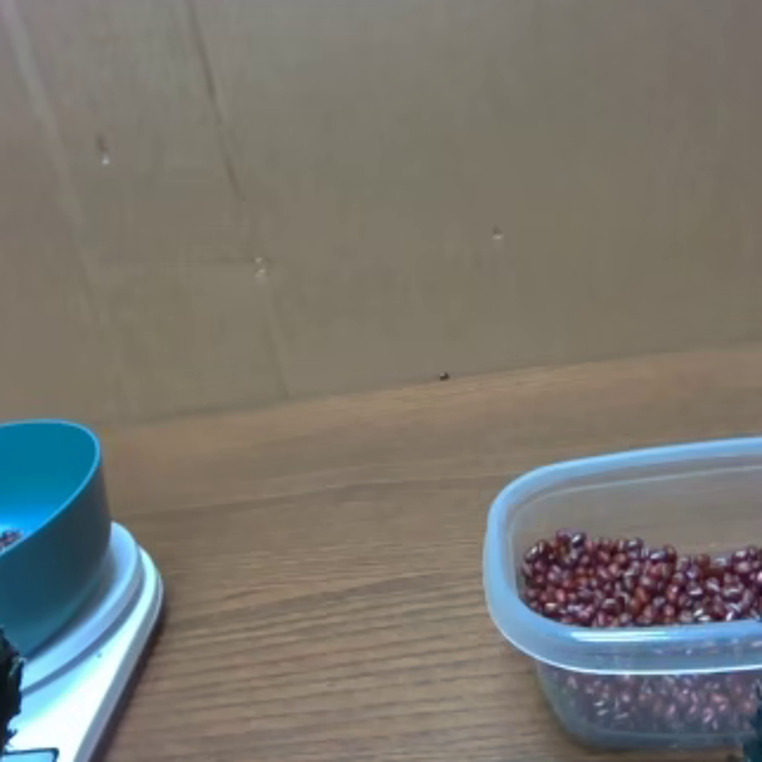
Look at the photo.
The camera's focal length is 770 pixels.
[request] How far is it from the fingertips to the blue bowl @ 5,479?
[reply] 41 cm
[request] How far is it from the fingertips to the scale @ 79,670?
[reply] 32 cm
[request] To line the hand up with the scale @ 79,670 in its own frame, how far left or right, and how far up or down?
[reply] left: 15 cm and down: 19 cm
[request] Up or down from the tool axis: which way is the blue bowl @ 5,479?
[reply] down
